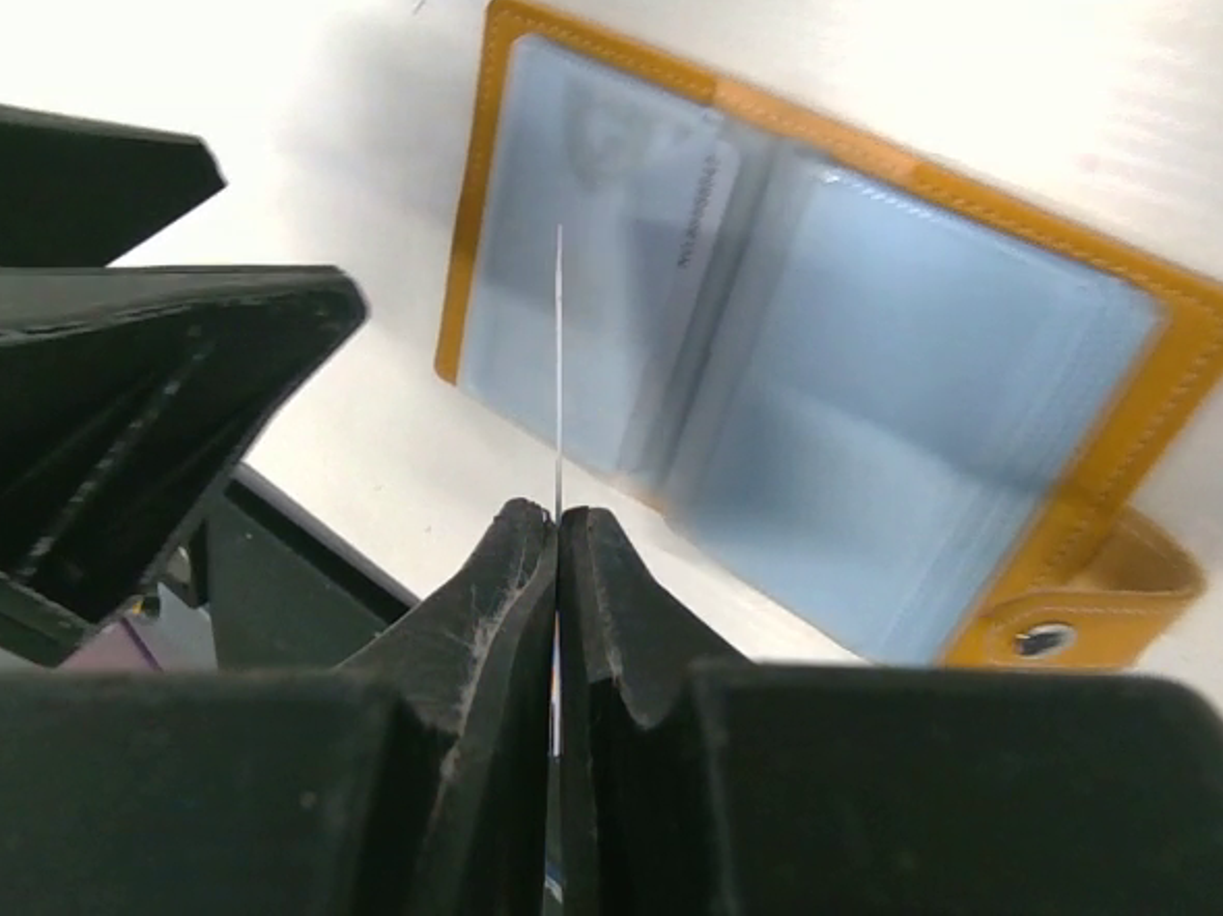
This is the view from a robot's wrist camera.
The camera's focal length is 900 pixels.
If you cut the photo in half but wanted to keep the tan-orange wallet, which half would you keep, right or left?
right
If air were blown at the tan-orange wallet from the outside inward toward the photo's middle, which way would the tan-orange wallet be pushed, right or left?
left
